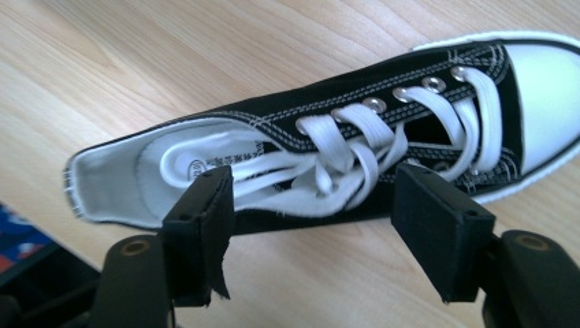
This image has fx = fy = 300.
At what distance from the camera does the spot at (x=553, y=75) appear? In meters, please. ~0.165 meters.
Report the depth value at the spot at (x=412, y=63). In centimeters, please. ~15.0 centimeters.
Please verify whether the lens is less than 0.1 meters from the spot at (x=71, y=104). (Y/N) N.
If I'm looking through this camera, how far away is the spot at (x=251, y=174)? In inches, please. ~6.3 inches.
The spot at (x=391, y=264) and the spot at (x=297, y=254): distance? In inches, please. ~2.4 inches.
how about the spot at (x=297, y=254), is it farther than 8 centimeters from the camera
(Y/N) Y.
